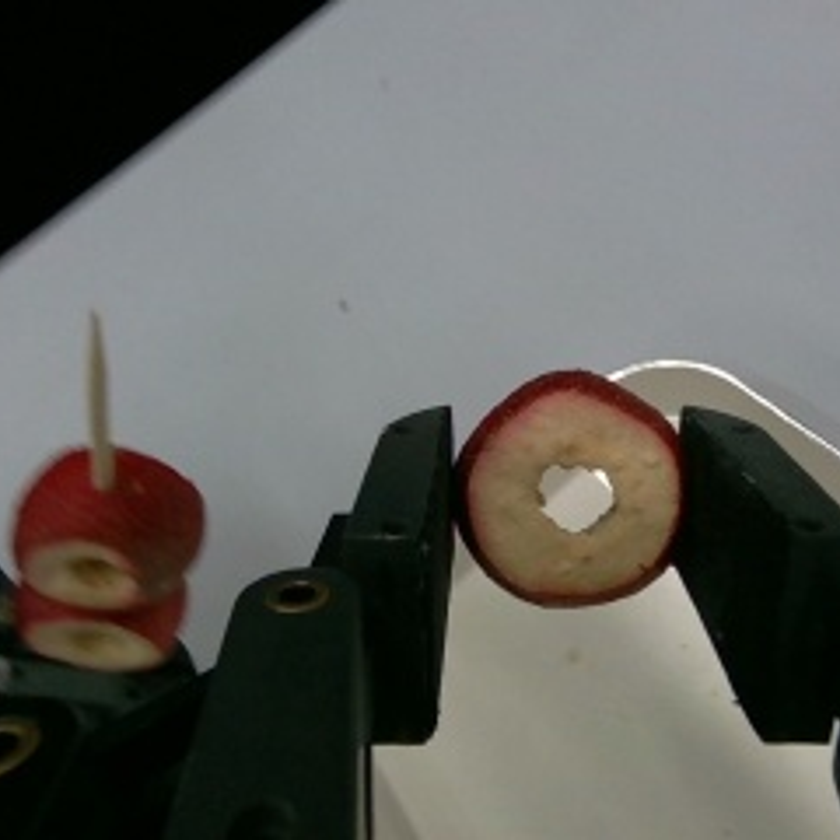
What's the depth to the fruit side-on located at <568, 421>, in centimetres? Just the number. 7.9
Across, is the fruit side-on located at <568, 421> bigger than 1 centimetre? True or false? True
